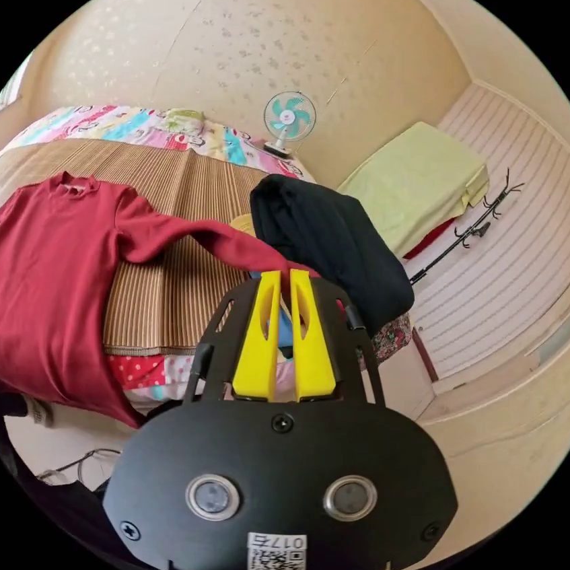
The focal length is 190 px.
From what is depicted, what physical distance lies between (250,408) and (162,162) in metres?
0.988

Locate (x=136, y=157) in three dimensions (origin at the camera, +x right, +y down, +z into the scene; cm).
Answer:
(-66.7, -57.1, 56.2)

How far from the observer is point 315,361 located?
0.070 meters

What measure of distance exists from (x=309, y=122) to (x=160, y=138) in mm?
1079

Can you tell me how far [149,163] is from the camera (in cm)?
58.6

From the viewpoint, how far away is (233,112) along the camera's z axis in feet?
3.809

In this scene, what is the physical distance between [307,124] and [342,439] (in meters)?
1.697

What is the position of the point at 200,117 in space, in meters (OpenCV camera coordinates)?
(-0.623, -1.236, 0.966)

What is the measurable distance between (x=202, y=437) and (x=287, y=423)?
1.00 inches

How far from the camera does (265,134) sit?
137.9 centimetres

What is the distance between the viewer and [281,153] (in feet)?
4.349

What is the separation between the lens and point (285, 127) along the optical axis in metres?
1.174

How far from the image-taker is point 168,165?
640 millimetres

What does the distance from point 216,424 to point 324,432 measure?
31mm

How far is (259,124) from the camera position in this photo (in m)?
1.303

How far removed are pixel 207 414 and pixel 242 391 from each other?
1.6 centimetres

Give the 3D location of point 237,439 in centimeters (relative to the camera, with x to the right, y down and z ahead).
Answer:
(-1.3, 4.3, 4.1)

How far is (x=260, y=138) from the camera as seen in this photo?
1.383 m
